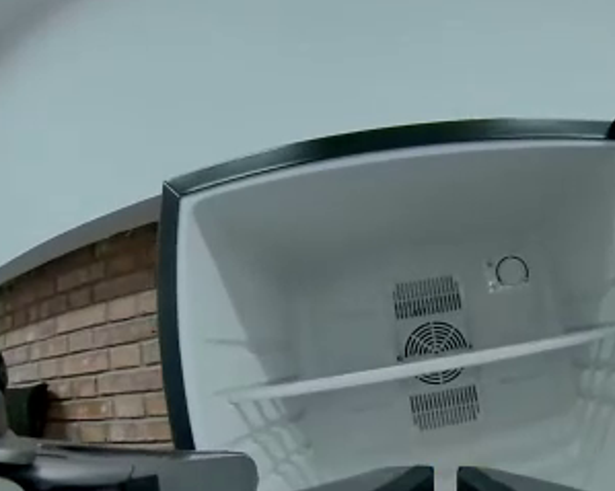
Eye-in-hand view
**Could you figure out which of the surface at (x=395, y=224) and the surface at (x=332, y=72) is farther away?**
The surface at (x=332, y=72)

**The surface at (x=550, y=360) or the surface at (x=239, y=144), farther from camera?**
The surface at (x=239, y=144)

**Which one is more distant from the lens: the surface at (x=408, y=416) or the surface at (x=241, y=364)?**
The surface at (x=408, y=416)

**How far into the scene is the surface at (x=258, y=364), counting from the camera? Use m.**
0.314 meters

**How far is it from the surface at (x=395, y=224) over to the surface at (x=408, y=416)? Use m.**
0.249 meters

